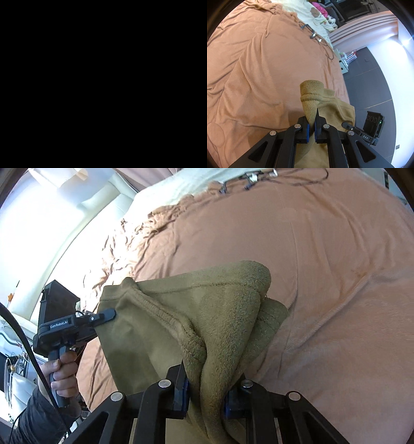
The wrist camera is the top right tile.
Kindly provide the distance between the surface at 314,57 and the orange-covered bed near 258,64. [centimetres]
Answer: 32.9 cm
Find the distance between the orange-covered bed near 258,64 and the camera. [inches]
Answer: 6.7 in
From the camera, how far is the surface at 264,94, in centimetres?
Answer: 16.5 cm
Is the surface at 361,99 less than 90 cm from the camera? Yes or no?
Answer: no
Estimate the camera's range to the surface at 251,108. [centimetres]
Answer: 12.8 cm
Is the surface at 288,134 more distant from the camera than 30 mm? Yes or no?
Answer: yes
